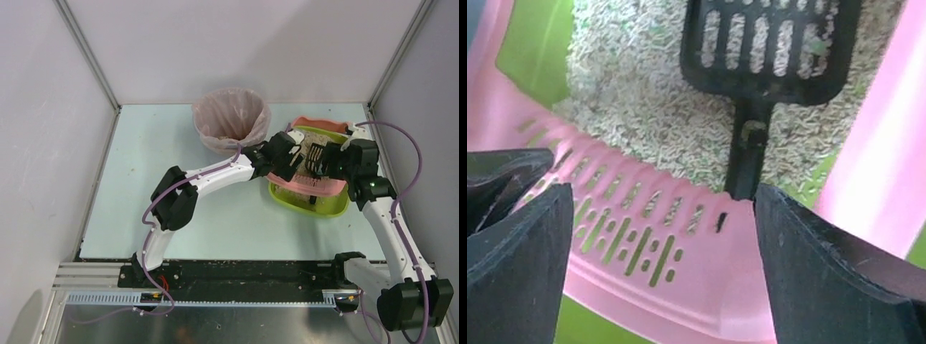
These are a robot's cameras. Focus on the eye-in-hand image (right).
(1) Does pixel x=639, y=113 or pixel x=844, y=273 sit farther from the camera?
Solution: pixel x=639, y=113
(2) distance from camera to pixel x=646, y=52, in metres? Just the number.
Solution: 0.311
(3) Which is further off, pixel x=794, y=108 or pixel x=892, y=195?
Solution: pixel x=794, y=108
(4) Determine whether pixel x=742, y=299 or pixel x=859, y=285 is closer to the camera.
Solution: pixel x=859, y=285
(5) Kindly provide the distance between pixel x=742, y=299 and pixel x=639, y=113. [metres] Just the number.
Solution: 0.170
